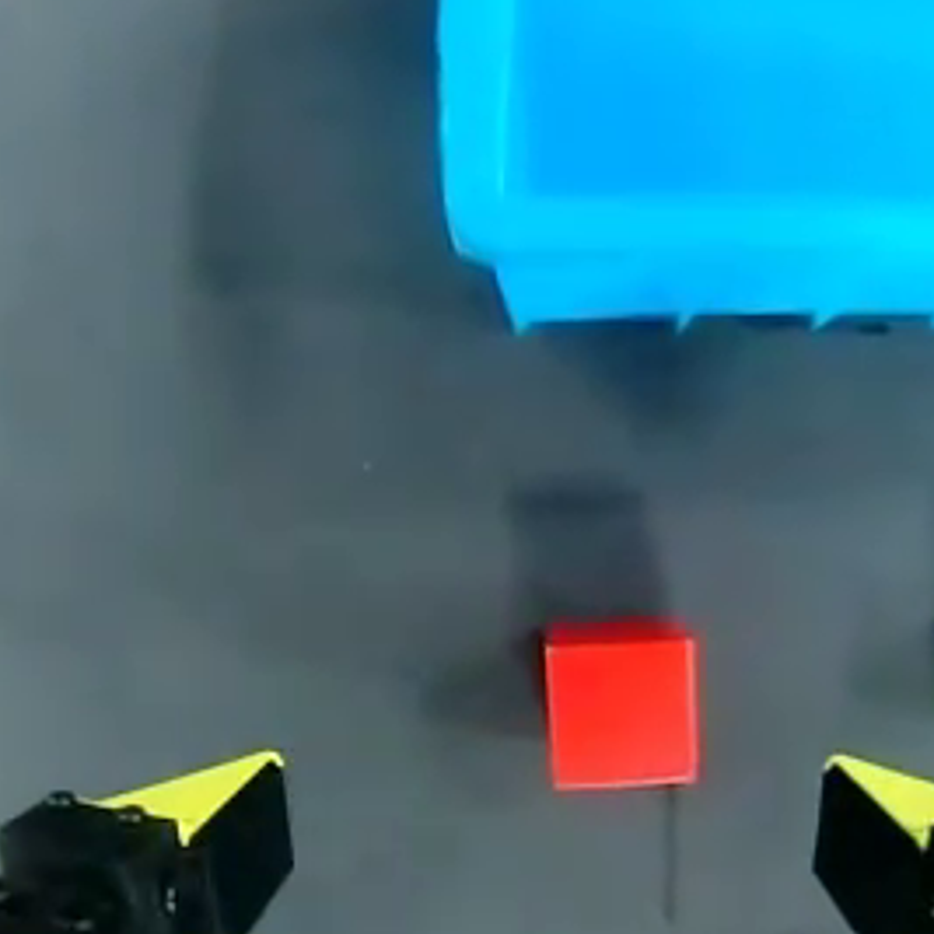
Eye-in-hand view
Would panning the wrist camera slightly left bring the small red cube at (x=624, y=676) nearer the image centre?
no
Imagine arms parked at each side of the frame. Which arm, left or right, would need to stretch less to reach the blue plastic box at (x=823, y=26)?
right
